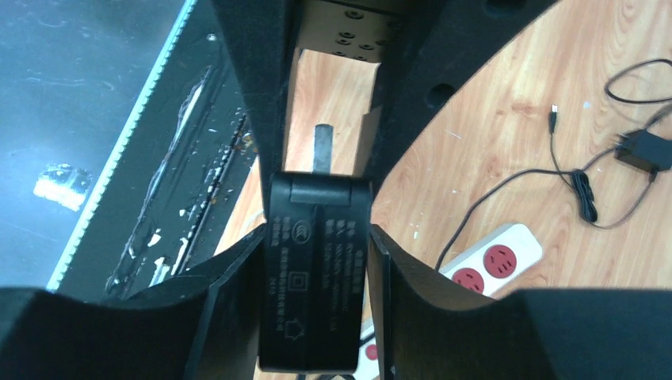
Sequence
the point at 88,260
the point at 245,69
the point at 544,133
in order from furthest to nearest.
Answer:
the point at 544,133, the point at 88,260, the point at 245,69

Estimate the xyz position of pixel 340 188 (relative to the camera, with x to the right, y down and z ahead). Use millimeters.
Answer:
(2, 0, 102)

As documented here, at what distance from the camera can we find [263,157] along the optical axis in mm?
124

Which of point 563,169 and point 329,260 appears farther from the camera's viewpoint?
point 563,169

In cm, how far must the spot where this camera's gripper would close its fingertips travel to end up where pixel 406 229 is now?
27.3

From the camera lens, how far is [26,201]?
399 millimetres

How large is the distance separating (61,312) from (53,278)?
0.468m

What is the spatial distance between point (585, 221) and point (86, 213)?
595 mm

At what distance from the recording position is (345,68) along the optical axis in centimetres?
42.5

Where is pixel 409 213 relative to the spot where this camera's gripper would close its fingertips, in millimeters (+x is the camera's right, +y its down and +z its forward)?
(97, 11, 257)

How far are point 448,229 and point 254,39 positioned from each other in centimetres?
36.3

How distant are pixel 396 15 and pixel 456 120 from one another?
341 mm

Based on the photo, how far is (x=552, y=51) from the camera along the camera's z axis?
1.414 feet

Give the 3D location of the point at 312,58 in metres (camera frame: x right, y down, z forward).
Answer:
(-0.026, -0.163, 0.426)

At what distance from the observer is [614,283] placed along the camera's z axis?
0.399m

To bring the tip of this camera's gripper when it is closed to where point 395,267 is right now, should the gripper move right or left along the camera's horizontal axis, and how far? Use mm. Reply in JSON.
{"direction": "right", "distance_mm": 23}

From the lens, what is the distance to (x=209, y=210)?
0.407 m

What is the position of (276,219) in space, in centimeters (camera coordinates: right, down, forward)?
(-1.6, 0.9, 10.0)

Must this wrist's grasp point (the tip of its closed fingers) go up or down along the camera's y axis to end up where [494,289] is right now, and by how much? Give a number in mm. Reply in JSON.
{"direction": "down", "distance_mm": 91}

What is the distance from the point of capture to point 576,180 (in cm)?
40.4

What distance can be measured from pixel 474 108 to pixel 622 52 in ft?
0.684

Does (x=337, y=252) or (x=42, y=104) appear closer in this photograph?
(x=337, y=252)

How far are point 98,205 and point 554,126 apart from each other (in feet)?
1.837

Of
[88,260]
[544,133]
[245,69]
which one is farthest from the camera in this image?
[544,133]

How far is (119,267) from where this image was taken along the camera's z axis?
392 millimetres

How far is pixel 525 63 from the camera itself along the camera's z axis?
0.429 meters
